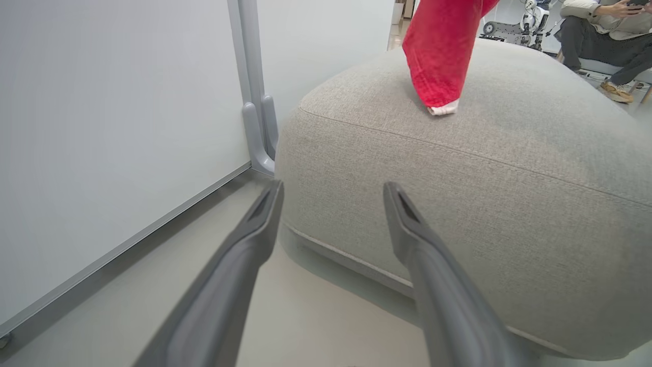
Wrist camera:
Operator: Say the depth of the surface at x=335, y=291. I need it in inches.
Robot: 18.6
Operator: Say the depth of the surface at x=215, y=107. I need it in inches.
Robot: 21.1
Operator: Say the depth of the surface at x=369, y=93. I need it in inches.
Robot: 14.1
